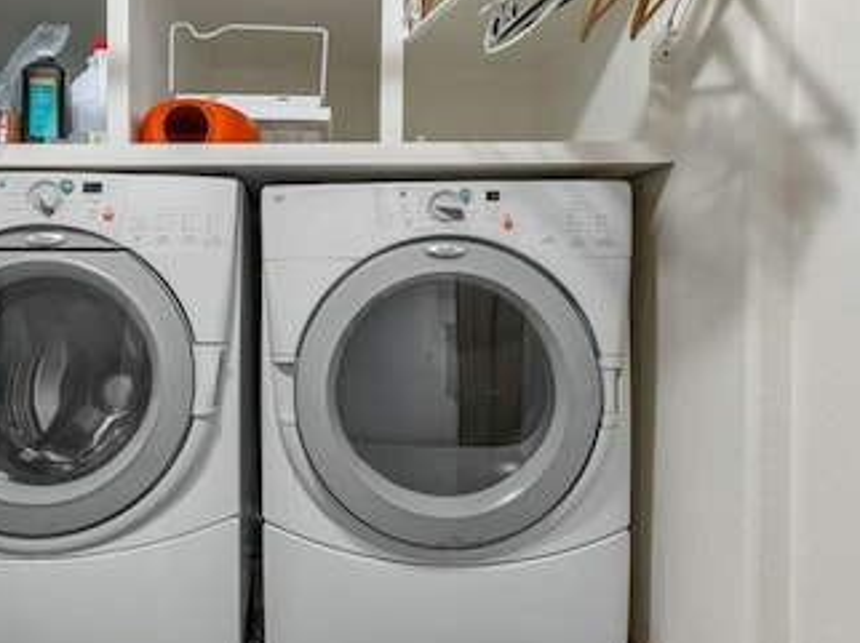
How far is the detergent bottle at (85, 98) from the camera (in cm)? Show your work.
Edges: (96, 40), (95, 142)
Real size ≈ 17.6 cm
Size in the image = √((96 - 95)² + (142 - 40)²) = 102 px
Focal length ≈ 740 px
Distance from the camera = focal length × real size / size in the image = 740 × 17.6 / 102 = 127.7 cm
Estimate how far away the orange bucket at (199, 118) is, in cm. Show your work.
Edges: (138, 128), (258, 128)
Real size ≈ 20.3 cm
Size in the image = 258 - 138 = 120 px
Distance from the camera = focal length × real size / size in the image = 740 × 20.3 / 120 = 125.2 cm
